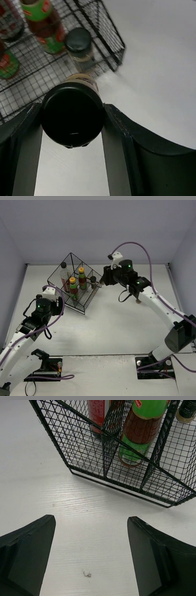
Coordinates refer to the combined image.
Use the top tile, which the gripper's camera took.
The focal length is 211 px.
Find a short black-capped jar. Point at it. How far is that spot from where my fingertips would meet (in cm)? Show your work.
Where the fingertips would meet: at (71, 107), depth ≈ 14.9 cm
Short black-capped jar: at (72, 115), depth ≈ 12.6 cm
Ahead = object depth - fingertip depth = 12.6 - 14.9 = -2.3 cm
Right of the fingertips ≈ 0.0 cm
Down from the fingertips ≈ 0.2 cm
Distance = √(ahead² + right² + down²) = √((-2.3)² + 0.0² + 0.2²) = 2.3 cm
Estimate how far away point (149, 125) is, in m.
0.380
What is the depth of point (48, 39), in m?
0.340
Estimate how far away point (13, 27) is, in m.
0.380
